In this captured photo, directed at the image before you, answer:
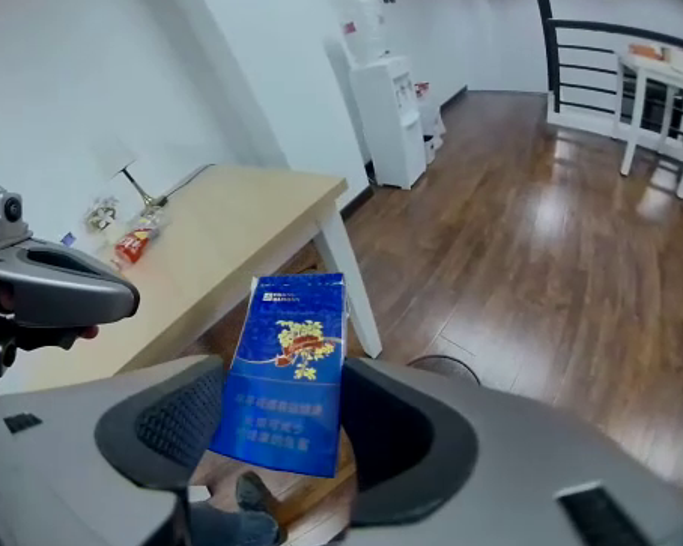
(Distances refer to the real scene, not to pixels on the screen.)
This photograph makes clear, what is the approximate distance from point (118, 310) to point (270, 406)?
11.1 cm

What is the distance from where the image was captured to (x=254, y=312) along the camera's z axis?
4.92 inches

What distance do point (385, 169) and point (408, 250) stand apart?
2.227 ft

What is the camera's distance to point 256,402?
0.104m

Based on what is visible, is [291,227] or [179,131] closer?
[291,227]

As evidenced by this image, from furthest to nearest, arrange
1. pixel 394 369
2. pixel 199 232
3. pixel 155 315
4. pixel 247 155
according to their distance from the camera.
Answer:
pixel 247 155 → pixel 199 232 → pixel 155 315 → pixel 394 369

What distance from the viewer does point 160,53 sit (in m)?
0.528

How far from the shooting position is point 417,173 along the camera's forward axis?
1.552 metres

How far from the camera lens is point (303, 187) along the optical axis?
1.218 ft

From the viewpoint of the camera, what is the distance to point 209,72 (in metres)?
0.733

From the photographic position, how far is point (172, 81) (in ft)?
2.089

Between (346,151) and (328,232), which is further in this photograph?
(346,151)

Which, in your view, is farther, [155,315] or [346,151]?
[346,151]

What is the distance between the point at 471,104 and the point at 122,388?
348.4cm

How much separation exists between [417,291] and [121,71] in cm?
168.6

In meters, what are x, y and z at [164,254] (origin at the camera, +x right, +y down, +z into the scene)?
(-0.356, -0.030, 0.372)

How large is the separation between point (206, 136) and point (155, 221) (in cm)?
72.6

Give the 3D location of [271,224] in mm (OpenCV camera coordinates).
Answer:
(-102, -71, 319)

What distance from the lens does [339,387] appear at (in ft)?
0.359

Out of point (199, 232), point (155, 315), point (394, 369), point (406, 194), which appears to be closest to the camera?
point (394, 369)

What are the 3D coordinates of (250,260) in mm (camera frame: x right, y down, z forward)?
(-120, -15, 284)

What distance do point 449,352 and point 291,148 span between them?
1.138 m

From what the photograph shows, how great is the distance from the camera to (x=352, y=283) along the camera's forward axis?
538mm
